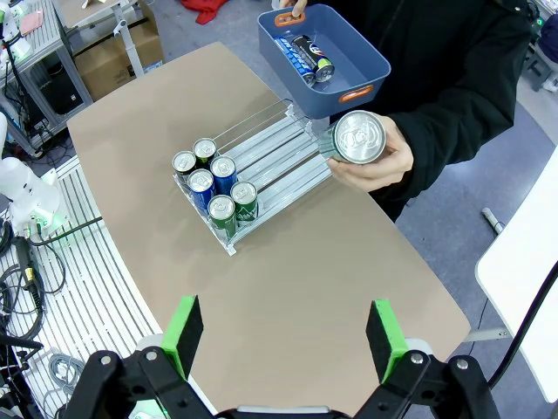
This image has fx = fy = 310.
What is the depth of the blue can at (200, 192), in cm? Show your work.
True span ≈ 4.8 cm
Endpoints: (192, 194), (215, 190)
Span in the image = √((215 − 192)² + (194 − 190)²) = 23 px
Distance from the camera = focal length × true span ÷ span in the image = 310 × 4.8 ÷ 23 = 64.7 cm
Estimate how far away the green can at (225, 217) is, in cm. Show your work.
True span ≈ 4.5 cm
Endpoints: (211, 219), (234, 217)
Span in the image = √((234 − 211)² + (219 − 217)²) = 23 px
Distance from the camera = focal length × true span ÷ span in the image = 310 × 4.5 ÷ 23 = 60.7 cm
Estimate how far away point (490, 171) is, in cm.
196.4
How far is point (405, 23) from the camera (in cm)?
54.4
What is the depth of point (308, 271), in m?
0.695
